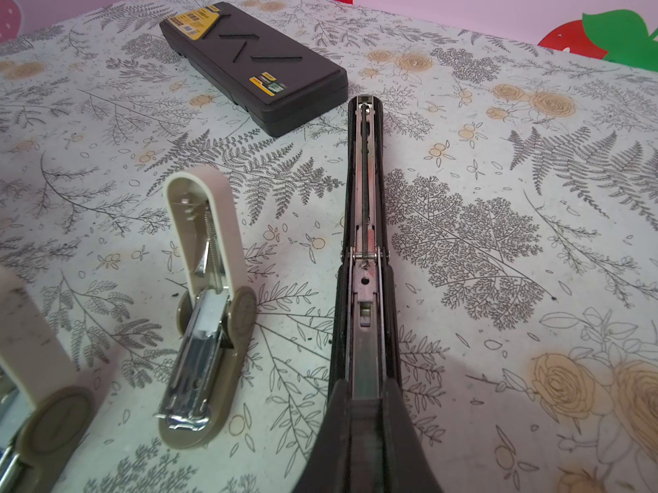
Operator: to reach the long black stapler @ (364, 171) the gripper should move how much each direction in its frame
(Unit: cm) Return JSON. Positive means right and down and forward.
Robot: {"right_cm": 0.0, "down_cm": -4.5, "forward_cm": 11.2}
